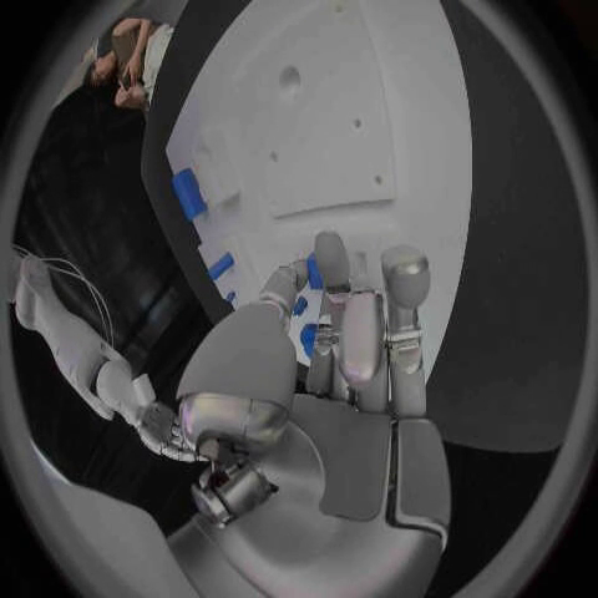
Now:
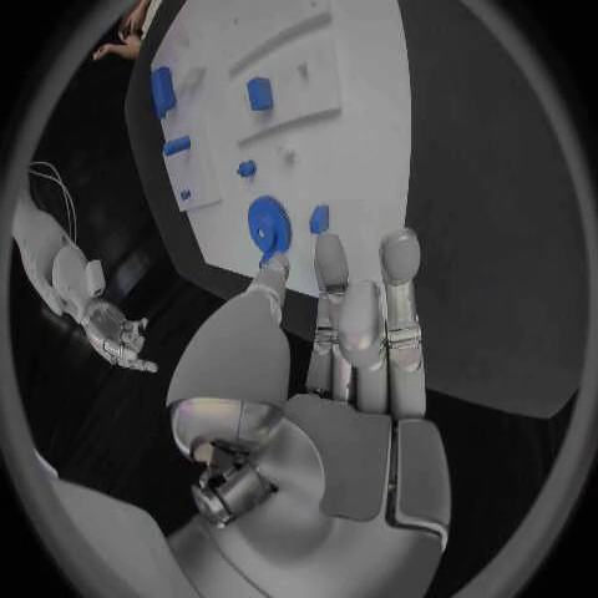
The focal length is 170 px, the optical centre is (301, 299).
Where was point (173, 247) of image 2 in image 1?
[211, 309]
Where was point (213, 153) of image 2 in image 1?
[259, 273]
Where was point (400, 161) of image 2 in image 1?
[437, 331]
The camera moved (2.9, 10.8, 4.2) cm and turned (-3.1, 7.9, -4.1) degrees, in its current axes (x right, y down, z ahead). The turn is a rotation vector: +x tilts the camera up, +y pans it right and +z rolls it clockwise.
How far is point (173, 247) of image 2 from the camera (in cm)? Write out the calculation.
In image 1: (211, 309)
Lens distortion: too large to triangulate
Depth ≈ 44.2 cm
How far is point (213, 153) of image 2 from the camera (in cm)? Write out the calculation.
In image 1: (259, 273)
Lens distortion: too large to triangulate
Depth ≈ 17.5 cm
